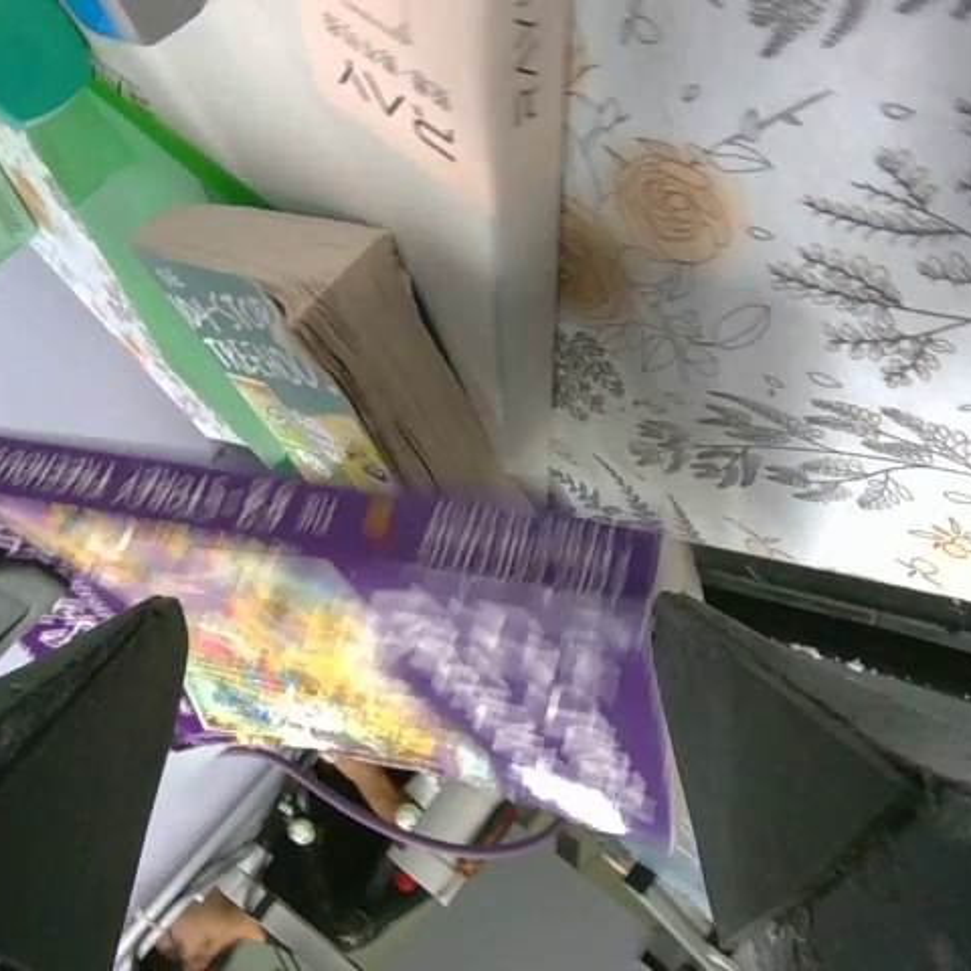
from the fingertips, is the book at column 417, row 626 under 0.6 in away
No
